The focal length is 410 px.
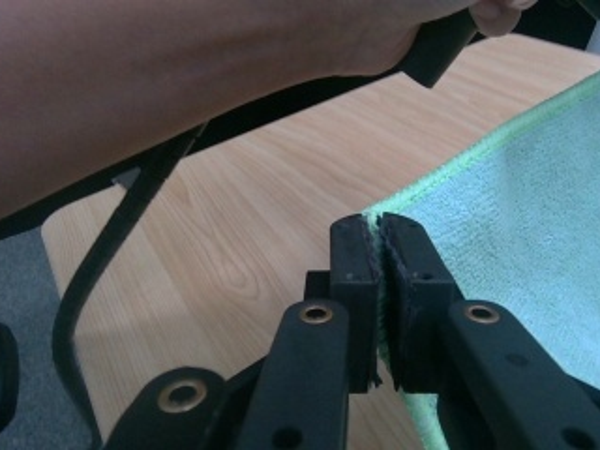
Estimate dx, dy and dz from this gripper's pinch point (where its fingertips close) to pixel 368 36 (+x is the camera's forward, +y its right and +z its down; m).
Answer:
(0.030, 0.005, -0.073)

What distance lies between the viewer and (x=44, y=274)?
4.186 ft

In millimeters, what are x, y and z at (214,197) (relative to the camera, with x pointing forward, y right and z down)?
(336, -68, -22)

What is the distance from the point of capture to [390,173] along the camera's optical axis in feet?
1.086

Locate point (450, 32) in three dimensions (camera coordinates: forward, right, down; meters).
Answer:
(0.149, 0.057, -0.073)

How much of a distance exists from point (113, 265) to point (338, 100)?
0.279 m

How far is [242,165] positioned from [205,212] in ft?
0.212

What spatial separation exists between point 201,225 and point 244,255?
0.050 meters

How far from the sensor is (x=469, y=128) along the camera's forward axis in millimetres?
369

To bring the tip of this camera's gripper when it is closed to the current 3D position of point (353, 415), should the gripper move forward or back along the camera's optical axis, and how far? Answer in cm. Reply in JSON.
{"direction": "forward", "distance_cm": 8.2}

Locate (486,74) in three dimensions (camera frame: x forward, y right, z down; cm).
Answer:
(44.9, 21.5, -17.4)

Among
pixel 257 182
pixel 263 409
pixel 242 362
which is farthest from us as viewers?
pixel 257 182

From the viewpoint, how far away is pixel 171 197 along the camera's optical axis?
343mm

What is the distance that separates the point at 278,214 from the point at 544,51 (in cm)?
42.3

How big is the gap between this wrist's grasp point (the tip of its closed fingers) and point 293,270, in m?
0.159

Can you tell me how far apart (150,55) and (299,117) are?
310mm

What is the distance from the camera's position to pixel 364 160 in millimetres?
349

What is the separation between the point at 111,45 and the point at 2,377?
0.244 metres

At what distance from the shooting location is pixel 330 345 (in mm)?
62

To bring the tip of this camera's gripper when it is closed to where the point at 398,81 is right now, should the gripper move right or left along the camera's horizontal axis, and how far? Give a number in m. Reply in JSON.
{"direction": "right", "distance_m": 0.094}

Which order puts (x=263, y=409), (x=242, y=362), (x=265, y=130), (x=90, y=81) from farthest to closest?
(x=265, y=130)
(x=242, y=362)
(x=90, y=81)
(x=263, y=409)

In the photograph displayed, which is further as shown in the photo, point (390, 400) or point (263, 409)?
point (390, 400)

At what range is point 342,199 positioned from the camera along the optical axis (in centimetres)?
31.4

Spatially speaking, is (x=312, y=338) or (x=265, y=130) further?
(x=265, y=130)

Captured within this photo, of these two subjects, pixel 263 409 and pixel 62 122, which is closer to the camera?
pixel 263 409

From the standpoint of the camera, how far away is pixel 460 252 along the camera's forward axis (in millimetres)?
124

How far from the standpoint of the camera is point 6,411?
0.849 ft
